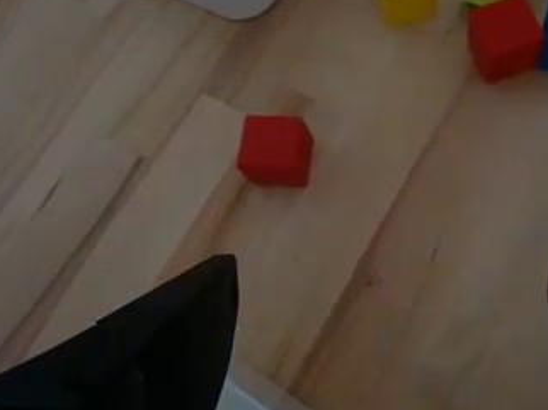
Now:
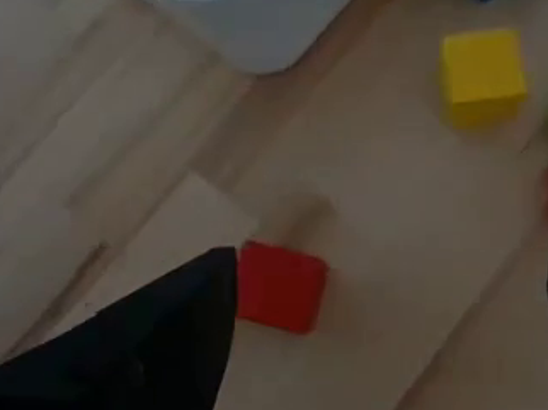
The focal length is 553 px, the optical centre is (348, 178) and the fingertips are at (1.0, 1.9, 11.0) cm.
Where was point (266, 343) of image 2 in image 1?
[273, 203]
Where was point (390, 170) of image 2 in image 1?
[351, 66]
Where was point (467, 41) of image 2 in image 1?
out of view
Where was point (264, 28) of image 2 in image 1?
out of view
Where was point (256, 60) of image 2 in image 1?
[238, 5]
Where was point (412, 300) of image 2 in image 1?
[379, 152]
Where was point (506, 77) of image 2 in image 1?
out of view
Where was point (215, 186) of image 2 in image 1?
[221, 101]
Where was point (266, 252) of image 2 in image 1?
[261, 121]
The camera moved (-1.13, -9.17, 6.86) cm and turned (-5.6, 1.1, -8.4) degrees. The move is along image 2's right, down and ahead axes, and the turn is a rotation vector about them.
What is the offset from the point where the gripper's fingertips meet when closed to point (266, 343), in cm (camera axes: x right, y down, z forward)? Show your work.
Match in image 1: (273, 203)
Lens distortion: small
Without the rotation = (273, 203) rotated by (5.6, -1.1, 8.4) degrees = (263, 137)
Disparity in y = 137 - 343 = -206 px
Pixels from centre = 137 - 178 = -41 px
Depth = (focal length · move down - pixels from centre · move ahead) / disparity = (553 · (-9.17) - (-41) · 6.86) / (-206) = (-5071.01 - (-281.26)) / (-206) = -4789.75 / (-206) = 23.3 cm
Right of the camera = (x - centre x) · depth / focal length = (266 - 348) · 23.3 / 553 = -3.5 cm
Down from the camera = (y - centre y) · depth / focal length = (343 - 178) · 23.3 / 553 = 7.0 cm
From the fingertips = (right, down, depth) - fingertips = (-3.5, 7.0, 23.3) - (1.0, 1.9, 11.0) = (-4.5, 5.1, 12.3) cm
Between the fingers? no
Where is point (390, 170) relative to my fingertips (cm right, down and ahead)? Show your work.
Match in image 1: (351, 66)
Lens distortion: small
Without the rotation = (351, 66) rotated by (5.6, -1.1, 8.4) degrees = (361, 10)
Disparity in y = 10 - 170 = -160 px
Pixels from centre = 10 - 178 = -168 px
Depth = (focal length · move down - pixels from centre · move ahead) / disparity = (553 · (-9.17) - (-168) · 6.86) / (-160) = (-5071.01 - (-1152.48)) / (-160) = -3918.53 / (-160) = 24.5 cm
Right of the camera = (x - centre x) · depth / focal length = (390 - 348) · 24.5 / 553 = 1.9 cm
Down from the camera = (y - centre y) · depth / focal length = (170 - 178) · 24.5 / 553 = -0.4 cm
From the fingertips = (right, down, depth) - fingertips = (1.9, -0.4, 24.5) - (1.0, 1.9, 11.0) = (0.9, -2.3, 13.5) cm
Between the fingers? no
